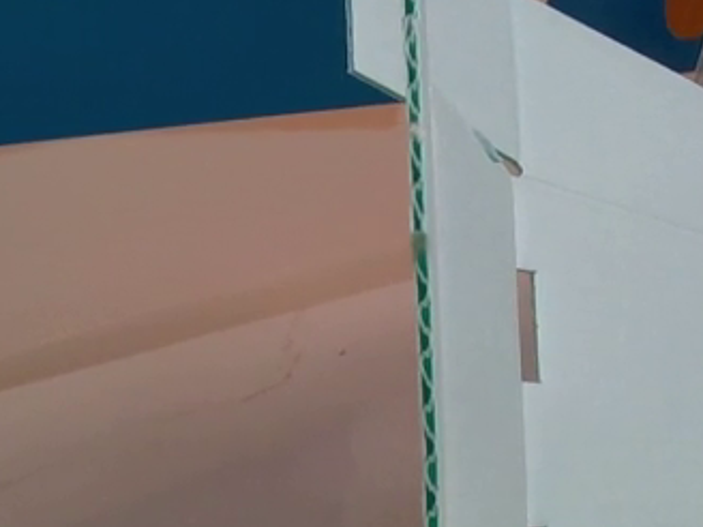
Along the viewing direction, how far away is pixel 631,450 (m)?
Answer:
Approx. 0.156m.
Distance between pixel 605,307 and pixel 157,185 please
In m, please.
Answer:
Approx. 0.353m.
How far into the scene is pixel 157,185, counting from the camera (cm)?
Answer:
Approx. 47.5cm.
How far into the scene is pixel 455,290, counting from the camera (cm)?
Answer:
Approx. 12.4cm.
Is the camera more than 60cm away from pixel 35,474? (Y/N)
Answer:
N.
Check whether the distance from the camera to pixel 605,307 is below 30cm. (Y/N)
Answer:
Y.
